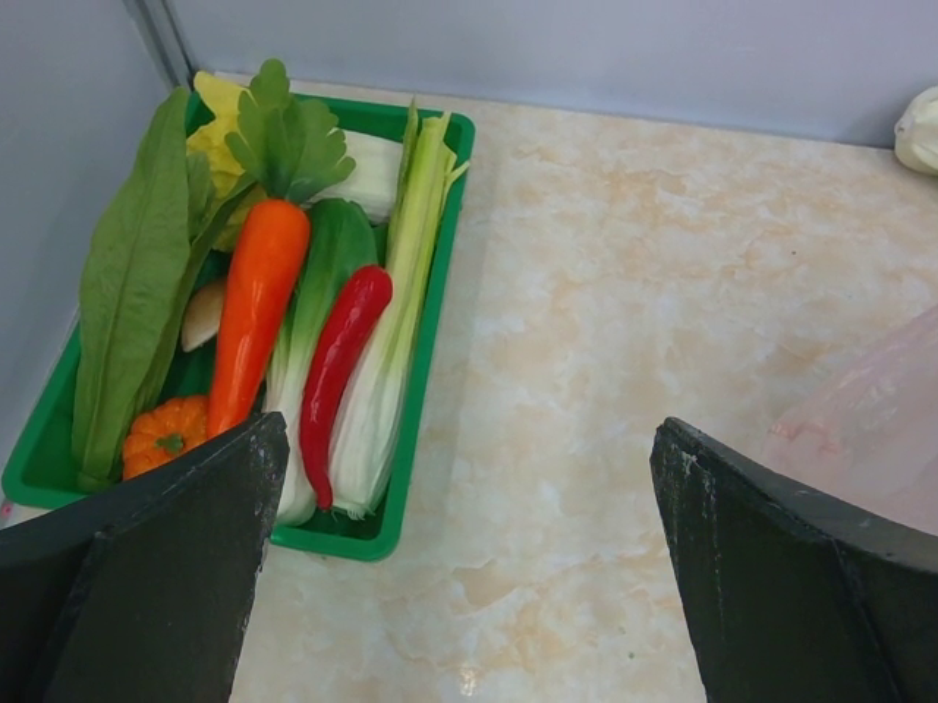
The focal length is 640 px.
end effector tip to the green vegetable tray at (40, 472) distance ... 36.7 cm
